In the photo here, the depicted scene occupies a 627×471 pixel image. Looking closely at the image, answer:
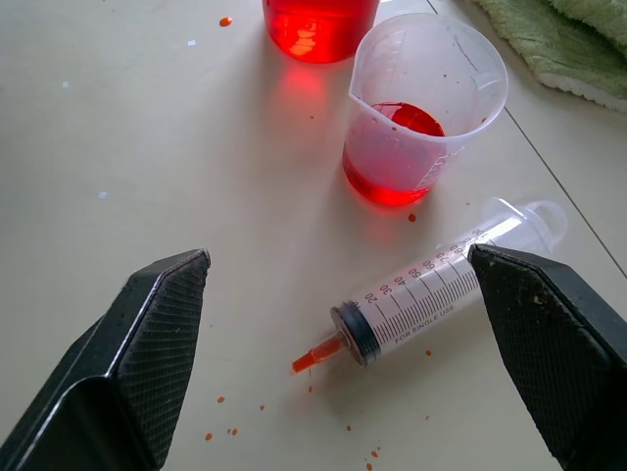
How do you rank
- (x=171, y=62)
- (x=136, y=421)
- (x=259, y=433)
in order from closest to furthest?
(x=136, y=421), (x=259, y=433), (x=171, y=62)

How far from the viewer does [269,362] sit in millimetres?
228

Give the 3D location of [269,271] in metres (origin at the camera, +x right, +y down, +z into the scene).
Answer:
(-0.025, 0.023, 0.247)

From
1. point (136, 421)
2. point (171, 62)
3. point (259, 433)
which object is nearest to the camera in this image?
point (136, 421)

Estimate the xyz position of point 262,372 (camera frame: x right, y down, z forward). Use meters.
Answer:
(-0.027, 0.080, 0.226)

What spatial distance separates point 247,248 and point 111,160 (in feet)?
0.379

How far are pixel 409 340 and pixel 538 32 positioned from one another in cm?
26.3

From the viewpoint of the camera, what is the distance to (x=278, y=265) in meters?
0.249

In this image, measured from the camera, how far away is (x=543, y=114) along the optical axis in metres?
0.296

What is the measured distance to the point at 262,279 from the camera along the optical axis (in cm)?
24.5

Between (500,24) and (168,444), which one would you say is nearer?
(168,444)

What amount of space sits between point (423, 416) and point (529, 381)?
161mm

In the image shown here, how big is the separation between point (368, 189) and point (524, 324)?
186 mm

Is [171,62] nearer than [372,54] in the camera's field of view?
No

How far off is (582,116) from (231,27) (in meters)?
0.284

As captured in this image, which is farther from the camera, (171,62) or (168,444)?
(171,62)

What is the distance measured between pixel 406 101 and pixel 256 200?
0.118 meters

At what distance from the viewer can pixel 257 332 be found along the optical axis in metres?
0.234

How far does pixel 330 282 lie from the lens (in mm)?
246

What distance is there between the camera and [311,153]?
278mm

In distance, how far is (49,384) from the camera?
5.6 cm

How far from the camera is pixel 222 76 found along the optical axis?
29.7 cm

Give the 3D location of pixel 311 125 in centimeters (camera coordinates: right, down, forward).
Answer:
(0.1, -8.1, 28.6)
